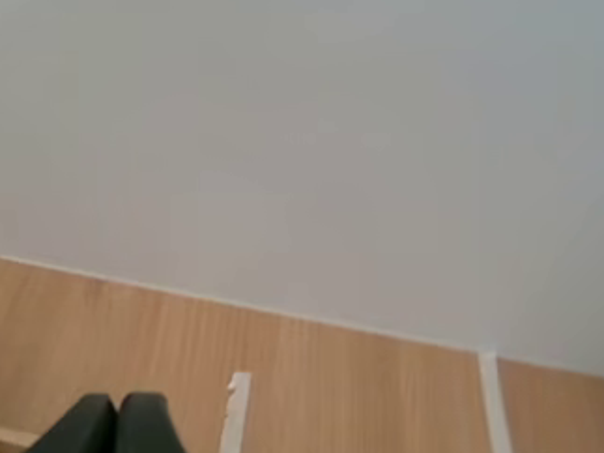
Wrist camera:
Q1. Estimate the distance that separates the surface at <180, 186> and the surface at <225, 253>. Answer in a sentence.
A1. The surface at <225, 253> lies at a distance from the surface at <180, 186> of about 2.3 inches.

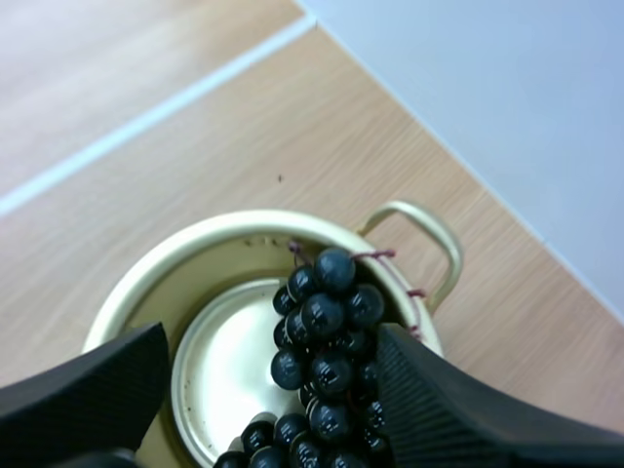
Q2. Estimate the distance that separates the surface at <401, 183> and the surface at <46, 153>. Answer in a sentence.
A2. The surface at <46, 153> lies at a distance from the surface at <401, 183> of about 10.6 inches.

